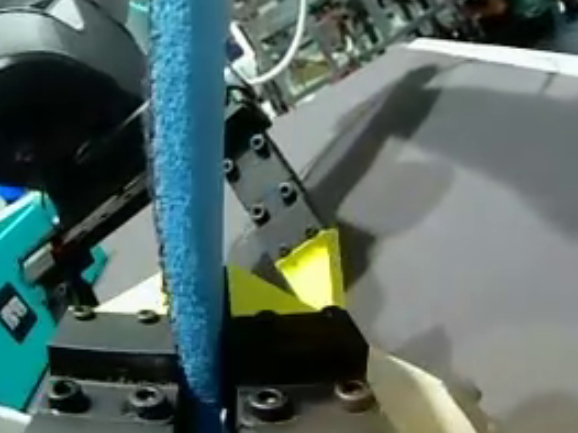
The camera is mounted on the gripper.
- Tell me how far into the scene the insole @ x=185, y=143 sits, measured from the camera. Roughly is fine.
- ~7 cm
- Of the spot at x=143, y=315 and the spot at x=176, y=78, which one is farther from the camera?
- the spot at x=143, y=315
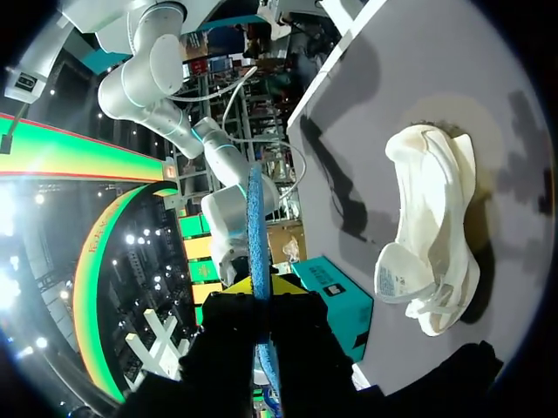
- Tell me how far into the scene the spot at x=410, y=158 sits, measured from the camera. Roughly is fine.
- ~14 cm
- Of the insole @ x=256, y=235 and the spot at x=238, y=54, which one is farther from the camera?
- the spot at x=238, y=54
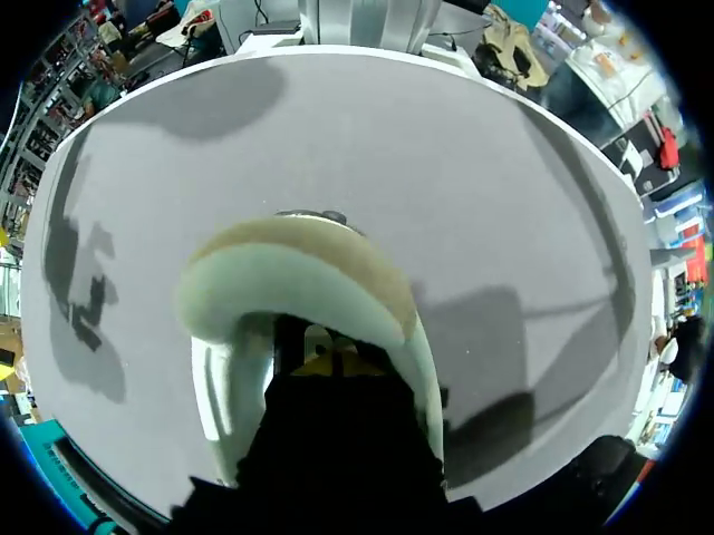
- Tell me how far into the scene the spot at x=486, y=203 sits, measured from the camera. Roughly is fine.
- ~17 cm
- Of the spot at x=356, y=81 and the spot at x=150, y=288, which one is farther from the camera?
- the spot at x=356, y=81
